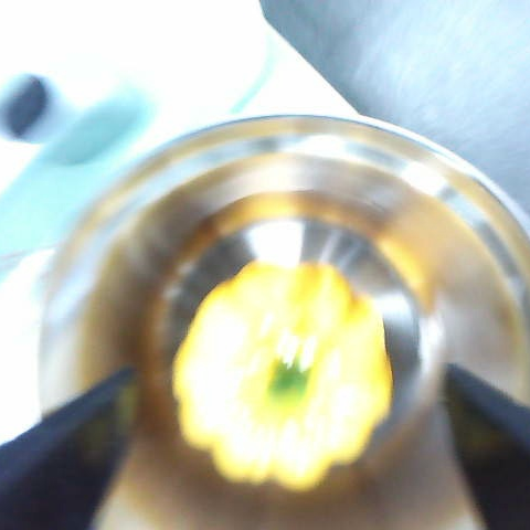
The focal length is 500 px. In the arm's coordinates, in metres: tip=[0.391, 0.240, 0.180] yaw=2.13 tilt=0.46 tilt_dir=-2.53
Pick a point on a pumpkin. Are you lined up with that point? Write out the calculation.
Pumpkin: pixel (279, 377)
Spot straight below the gripper: (292, 363)
Error right in the picture ≈ -0.005 m
Error up in the picture ≈ -0.005 m
Picture right, in the arm's axes = (cos(yaw), sin(yaw)) = (cos(2.13), sin(2.13)) = (-0.531, 0.848)
Picture up, in the arm's axes = (-sin(yaw), cos(yaw)) = (-0.848, -0.531)
Move = error right × picture right + error up × picture up = -0.005 × (-0.531, 0.848) + (-0.005) × (-0.848, -0.531) = (0.007, -0.002) m
Target = tip + move = (0.391, 0.240) + (0.007, -0.002) = (0.398, 0.238) m
Distance to move = √(0.007² + (-0.002)²) = 0.007 m
Lined up (within 0.02 m)? 0.007 < 0.02, so yes
